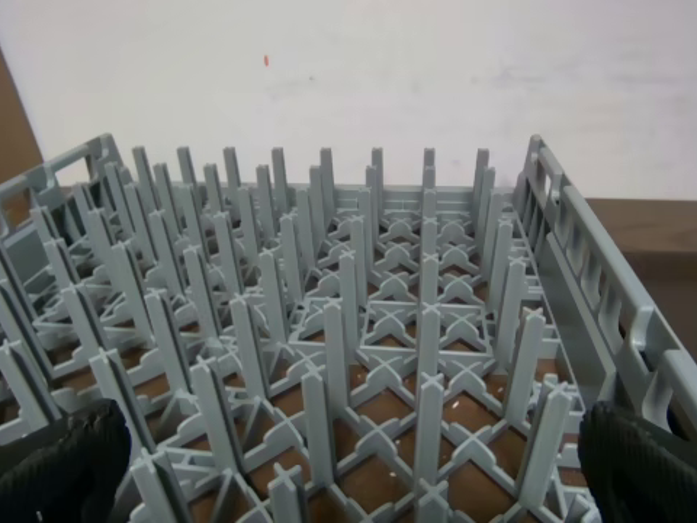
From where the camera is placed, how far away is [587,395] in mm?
286

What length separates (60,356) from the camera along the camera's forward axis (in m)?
0.359

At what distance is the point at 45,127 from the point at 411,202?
50.9cm

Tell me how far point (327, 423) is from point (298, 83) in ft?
1.467

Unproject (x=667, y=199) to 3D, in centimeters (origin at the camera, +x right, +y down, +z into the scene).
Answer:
(38.8, -7.5, 57.1)

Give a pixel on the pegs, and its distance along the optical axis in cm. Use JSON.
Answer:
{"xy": [344, 363], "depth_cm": 27.9}

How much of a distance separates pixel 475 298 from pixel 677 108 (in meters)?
0.356

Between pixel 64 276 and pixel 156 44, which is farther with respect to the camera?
pixel 156 44

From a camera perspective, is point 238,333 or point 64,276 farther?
point 64,276

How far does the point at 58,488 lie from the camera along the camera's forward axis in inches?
2.98

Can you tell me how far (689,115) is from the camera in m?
0.523

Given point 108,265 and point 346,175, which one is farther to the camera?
point 346,175

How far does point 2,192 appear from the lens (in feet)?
1.344

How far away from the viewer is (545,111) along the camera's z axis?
1.781 ft

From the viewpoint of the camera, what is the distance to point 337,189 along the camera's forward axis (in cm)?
56.6

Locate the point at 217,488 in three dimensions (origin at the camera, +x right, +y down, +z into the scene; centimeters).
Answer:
(-7.3, 12.6, 26.0)

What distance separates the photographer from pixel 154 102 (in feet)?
1.968

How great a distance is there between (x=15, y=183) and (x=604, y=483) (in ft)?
1.639
